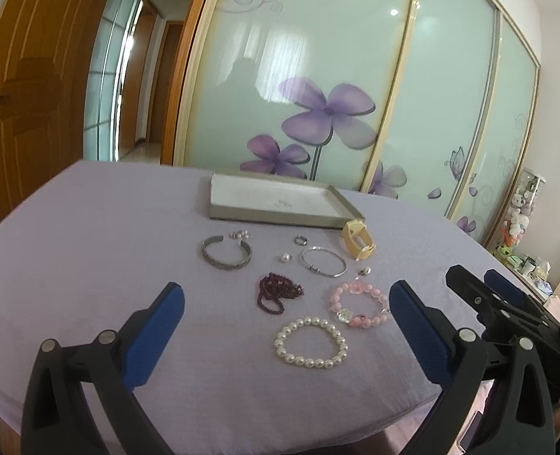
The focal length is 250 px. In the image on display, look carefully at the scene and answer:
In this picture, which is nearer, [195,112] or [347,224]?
[347,224]

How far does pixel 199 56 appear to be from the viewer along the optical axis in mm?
679

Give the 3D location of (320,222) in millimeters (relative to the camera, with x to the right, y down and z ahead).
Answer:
(74, -9, 444)

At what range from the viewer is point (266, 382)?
18.1cm

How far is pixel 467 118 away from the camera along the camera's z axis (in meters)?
1.057

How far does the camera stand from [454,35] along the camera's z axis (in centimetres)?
76.1

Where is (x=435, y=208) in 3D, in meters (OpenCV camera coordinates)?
(1.004, -0.113, 1.359)

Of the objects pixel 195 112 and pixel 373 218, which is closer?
pixel 373 218

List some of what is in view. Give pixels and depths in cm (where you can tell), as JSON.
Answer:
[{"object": "pink bead bracelet", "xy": [360, 303]}, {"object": "dark red bead string", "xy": [278, 296]}, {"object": "ring", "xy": [300, 240]}, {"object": "cream watch", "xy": [356, 239]}, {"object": "white pearl bracelet", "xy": [310, 342]}, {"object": "grey tray", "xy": [277, 219], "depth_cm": 42.2}]

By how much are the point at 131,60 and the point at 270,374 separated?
3866mm

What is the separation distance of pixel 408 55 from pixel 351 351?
120.7 cm

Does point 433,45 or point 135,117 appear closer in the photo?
point 433,45

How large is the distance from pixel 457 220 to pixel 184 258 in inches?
70.86

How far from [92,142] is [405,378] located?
2.566 metres

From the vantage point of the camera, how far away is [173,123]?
0.778m

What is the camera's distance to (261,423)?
0.146m

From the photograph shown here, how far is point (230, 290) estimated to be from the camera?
27.1 cm

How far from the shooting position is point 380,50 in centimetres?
77.8
